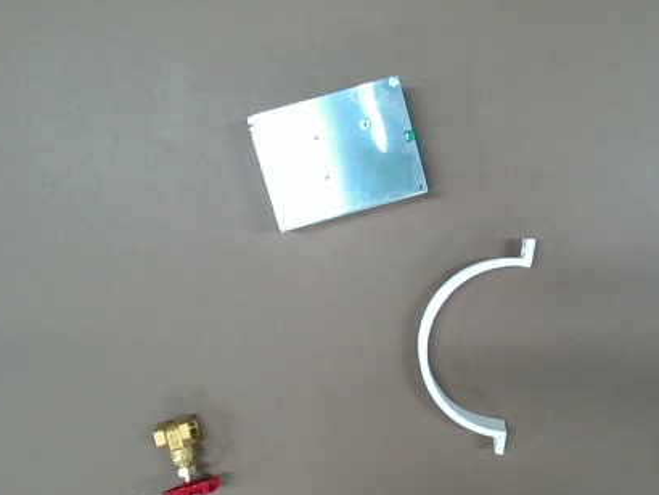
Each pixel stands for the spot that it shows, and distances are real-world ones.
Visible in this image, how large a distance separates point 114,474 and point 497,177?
0.46 metres

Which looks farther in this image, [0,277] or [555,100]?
[0,277]

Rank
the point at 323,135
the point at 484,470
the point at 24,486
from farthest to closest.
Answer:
1. the point at 24,486
2. the point at 484,470
3. the point at 323,135

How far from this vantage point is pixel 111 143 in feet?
1.92

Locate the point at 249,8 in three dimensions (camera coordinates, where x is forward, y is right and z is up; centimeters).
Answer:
(56.5, -6.7, 20.5)

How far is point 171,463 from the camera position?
1.970 feet

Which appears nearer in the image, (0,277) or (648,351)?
(648,351)

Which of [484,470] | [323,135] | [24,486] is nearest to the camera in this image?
[323,135]

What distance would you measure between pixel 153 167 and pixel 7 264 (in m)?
0.16

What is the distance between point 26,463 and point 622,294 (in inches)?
23.18

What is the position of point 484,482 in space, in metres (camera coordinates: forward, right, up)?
(0.574, 0.150, -0.228)

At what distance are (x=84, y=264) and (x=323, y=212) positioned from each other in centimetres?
23.0

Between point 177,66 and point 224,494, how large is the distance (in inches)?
15.65

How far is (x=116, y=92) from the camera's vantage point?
580 mm

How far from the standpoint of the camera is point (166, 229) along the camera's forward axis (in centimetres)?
58.5

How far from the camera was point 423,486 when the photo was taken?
1.903 feet

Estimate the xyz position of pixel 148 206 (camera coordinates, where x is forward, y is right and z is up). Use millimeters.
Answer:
(585, -161, 36)

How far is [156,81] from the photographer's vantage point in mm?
577

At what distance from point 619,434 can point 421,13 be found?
42.9cm

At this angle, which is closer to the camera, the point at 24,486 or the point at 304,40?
the point at 304,40

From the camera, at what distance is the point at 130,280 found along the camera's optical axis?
1.938 feet

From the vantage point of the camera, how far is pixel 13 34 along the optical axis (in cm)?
58.4

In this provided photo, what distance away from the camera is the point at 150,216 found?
23.05 inches
